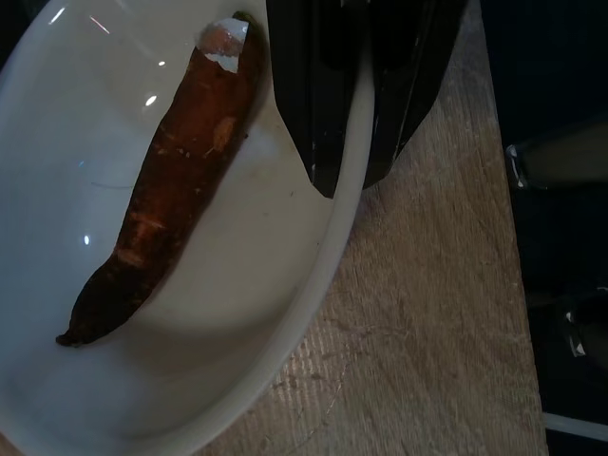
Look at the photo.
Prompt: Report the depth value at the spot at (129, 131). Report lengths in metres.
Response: about 0.153 m

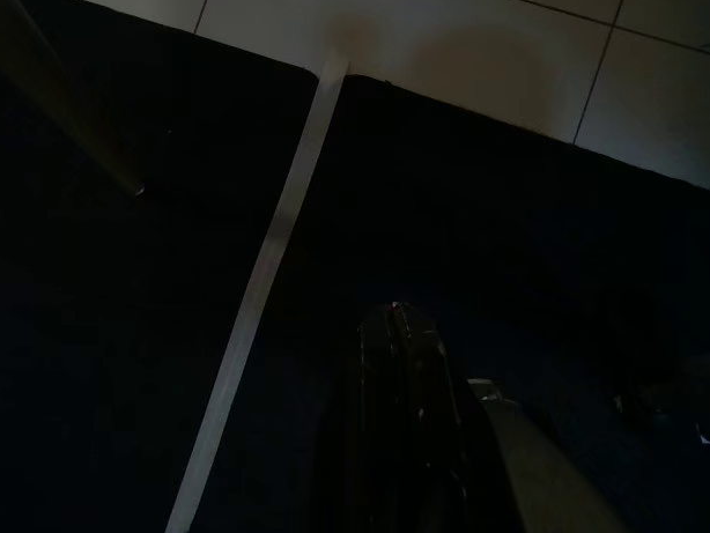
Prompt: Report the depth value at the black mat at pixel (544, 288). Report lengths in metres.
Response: about 0.640 m

